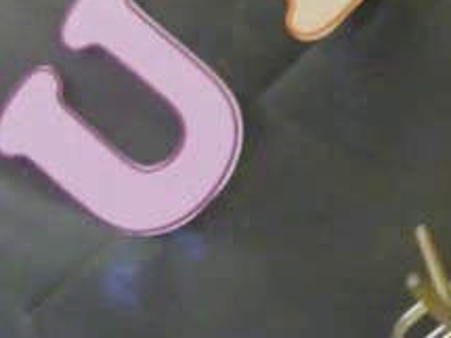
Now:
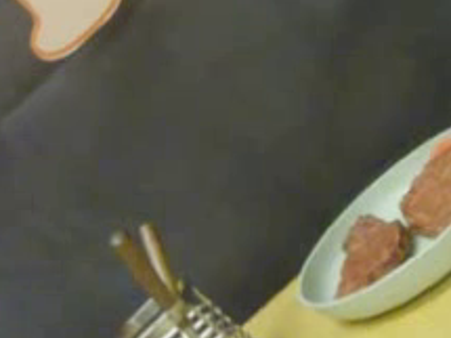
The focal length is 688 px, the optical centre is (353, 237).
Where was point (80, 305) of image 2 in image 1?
[341, 268]
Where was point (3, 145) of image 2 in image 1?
[263, 119]
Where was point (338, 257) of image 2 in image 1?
out of view
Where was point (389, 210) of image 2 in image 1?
out of view
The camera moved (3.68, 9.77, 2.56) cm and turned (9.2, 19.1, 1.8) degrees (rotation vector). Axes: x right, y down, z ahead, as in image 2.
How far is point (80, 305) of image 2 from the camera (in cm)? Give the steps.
Match in image 1: (341, 268)
Lens distortion: too large to triangulate
Depth by eye ≈ 78.0 cm
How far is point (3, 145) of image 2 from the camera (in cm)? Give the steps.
Match in image 1: (263, 119)
Lens distortion: too large to triangulate
Depth by eye ≈ 73.5 cm
